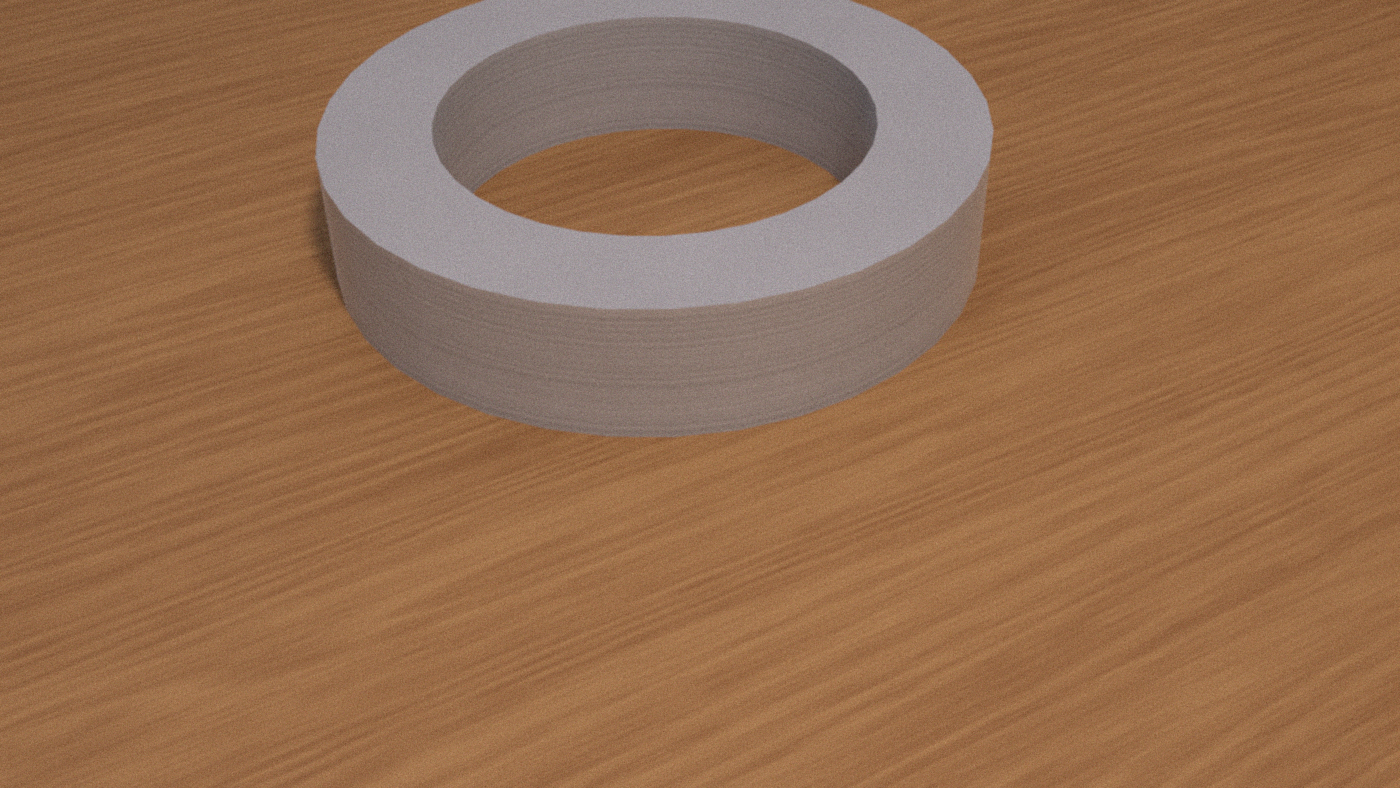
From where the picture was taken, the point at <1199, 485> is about 23.9 centimeters away.
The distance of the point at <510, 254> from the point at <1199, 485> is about 10.8 centimeters.
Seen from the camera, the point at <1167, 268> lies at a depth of 28.3 centimeters.
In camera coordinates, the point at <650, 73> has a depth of 31.6 centimeters.
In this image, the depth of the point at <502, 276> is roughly 24.1 centimeters.
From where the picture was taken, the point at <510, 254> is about 24.6 centimeters away.
